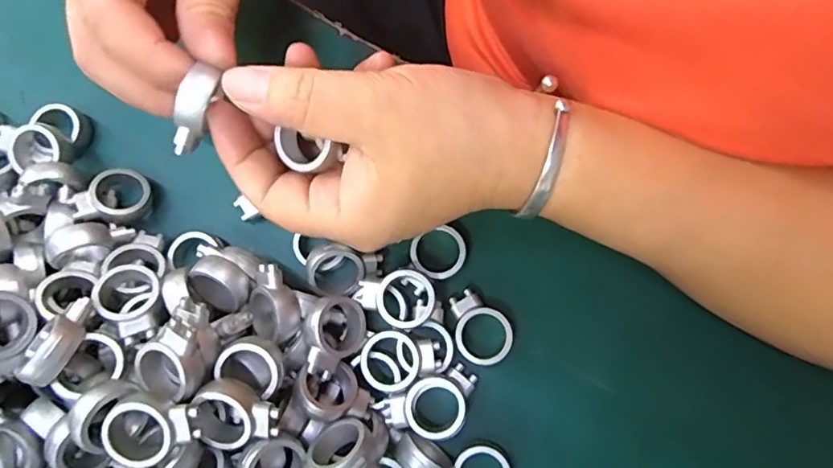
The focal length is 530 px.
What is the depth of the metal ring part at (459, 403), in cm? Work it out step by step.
Edge pixels: (435, 376), (435, 440)
True size ≈ 2.8 cm
Apparent size = 440 − 376 = 64 px
Depth = focal length × true size ÷ apparent size = 530 × 2.8 ÷ 64 = 23.2 cm
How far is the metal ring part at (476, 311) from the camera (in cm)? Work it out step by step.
Edge pixels: (472, 291), (473, 363)
True size ≈ 3.3 cm
Apparent size = √((473 − 472)² + (363 − 291)²) = 72 px
Depth = focal length × true size ÷ apparent size = 530 × 3.3 ÷ 72 = 24.3 cm
